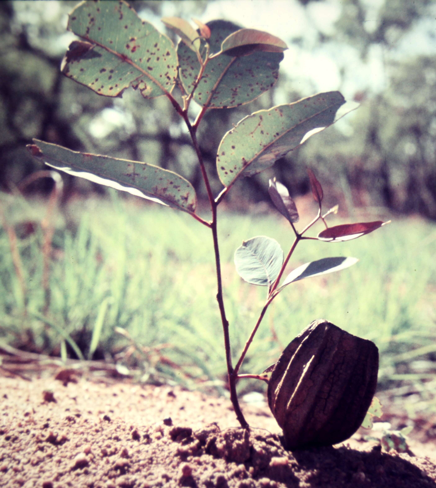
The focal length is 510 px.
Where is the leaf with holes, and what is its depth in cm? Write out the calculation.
Pixel: (120, 175)
Edges: (28, 146), (196, 197)
Apparent size = sqrt((196 - 28)^2 + (197 - 146)^2) = 176 px
Physical size: about 6.0 cm
Depth = focal length * physical size / apparent size = 510 * 6.0 / 176 = 17.4 cm
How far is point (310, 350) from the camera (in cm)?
18.6
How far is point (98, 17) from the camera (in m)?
0.153
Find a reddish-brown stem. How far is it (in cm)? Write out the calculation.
Pixel: (219, 278)
Edges: (185, 112), (243, 427)
Apparent size = sqrt((243 - 185)^2 + (427 - 112)^2) = 320 px
Physical size: about 11.5 cm
Depth = focal length * physical size / apparent size = 510 * 11.5 / 320 = 18.3 cm
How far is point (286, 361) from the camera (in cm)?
19.0
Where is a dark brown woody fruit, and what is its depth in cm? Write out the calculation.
Pixel: (322, 386)
Edges: (294, 448), (347, 332)
Apparent size = sqrt((347 - 294)^2 + (448 - 332)^2) = 128 px
Physical size: about 4.6 cm
Depth = focal length * physical size / apparent size = 510 * 4.6 / 128 = 18.3 cm
